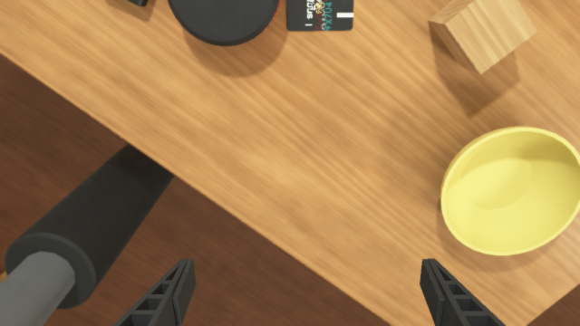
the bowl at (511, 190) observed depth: 40.4 centimeters
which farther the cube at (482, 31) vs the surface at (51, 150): the surface at (51, 150)
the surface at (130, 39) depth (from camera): 37.0 centimeters
